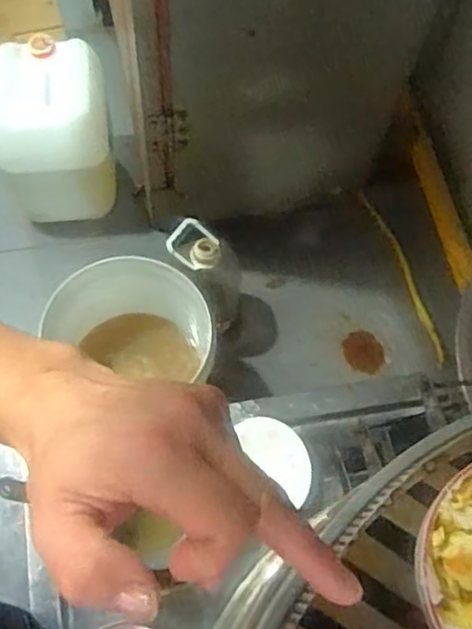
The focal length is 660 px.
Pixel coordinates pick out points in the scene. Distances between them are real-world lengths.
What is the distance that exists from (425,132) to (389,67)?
0.607ft

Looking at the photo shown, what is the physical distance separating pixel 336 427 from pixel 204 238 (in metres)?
0.526

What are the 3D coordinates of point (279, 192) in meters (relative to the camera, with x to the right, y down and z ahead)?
(0.099, -0.288, 1.541)

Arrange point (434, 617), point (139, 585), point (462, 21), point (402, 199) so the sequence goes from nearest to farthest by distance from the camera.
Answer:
point (139, 585) < point (434, 617) < point (462, 21) < point (402, 199)

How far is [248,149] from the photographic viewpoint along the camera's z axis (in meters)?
1.408

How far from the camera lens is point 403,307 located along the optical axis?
1.565m

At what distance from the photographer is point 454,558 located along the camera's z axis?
13.48 inches

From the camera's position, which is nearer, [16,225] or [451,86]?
[451,86]

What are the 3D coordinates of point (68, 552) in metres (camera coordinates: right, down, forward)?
(-0.063, 0.089, 0.246)

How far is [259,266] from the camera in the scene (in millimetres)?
1620

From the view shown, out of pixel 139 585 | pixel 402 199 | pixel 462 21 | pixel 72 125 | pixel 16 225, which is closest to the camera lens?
pixel 139 585

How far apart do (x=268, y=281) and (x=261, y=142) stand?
36.5 cm

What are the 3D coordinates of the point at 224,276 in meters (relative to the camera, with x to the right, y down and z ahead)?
(-0.031, -0.098, 1.633)

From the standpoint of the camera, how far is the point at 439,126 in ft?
4.576

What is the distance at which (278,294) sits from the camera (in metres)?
1.625

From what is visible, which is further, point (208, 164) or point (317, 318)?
point (317, 318)

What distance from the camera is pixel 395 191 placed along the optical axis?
1.516m

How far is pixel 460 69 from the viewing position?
51.19 inches

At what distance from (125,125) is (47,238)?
641 millimetres

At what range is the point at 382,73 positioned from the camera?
131.1cm

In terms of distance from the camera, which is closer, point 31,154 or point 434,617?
point 434,617

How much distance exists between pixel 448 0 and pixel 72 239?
1023 millimetres

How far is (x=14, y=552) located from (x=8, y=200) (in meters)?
0.881
